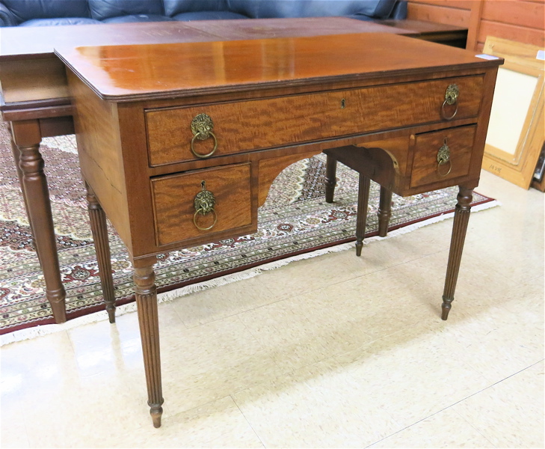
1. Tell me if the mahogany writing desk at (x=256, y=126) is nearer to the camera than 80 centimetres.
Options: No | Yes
No
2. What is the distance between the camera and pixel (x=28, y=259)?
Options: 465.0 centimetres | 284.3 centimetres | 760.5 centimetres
284.3 centimetres
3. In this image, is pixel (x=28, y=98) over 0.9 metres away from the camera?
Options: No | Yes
Yes
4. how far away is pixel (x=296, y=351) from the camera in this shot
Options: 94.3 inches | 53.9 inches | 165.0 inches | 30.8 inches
94.3 inches
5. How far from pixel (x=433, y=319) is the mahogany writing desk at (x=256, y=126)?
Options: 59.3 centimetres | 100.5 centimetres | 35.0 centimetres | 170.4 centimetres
100.5 centimetres
